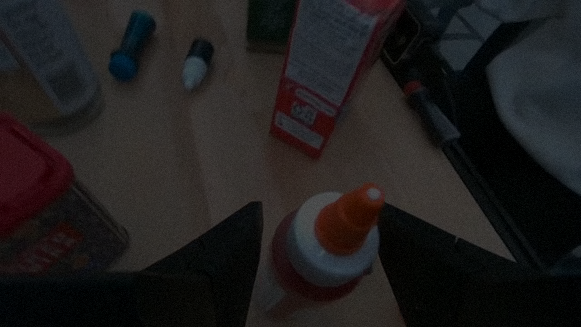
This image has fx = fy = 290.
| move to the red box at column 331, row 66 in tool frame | 0.9 centimeters to the right, then 5.2 centimeters up, then 6.1 centimeters forward |
